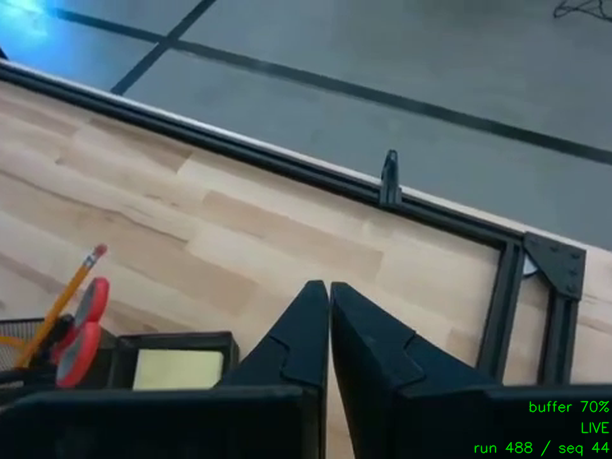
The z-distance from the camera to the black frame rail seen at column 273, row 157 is 0.5 m.
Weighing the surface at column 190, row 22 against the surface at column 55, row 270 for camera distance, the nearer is the surface at column 55, row 270.
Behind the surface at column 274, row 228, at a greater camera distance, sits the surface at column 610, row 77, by 1.6 m.
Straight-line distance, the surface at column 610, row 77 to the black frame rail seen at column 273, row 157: 2.2 m.
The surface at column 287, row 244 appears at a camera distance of 0.5 m.
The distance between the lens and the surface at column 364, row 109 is 1.9 m.
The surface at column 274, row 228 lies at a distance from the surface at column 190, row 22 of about 2.3 m.
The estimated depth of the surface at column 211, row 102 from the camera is 2.0 m.
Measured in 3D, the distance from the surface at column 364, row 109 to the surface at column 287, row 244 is 1.6 m.
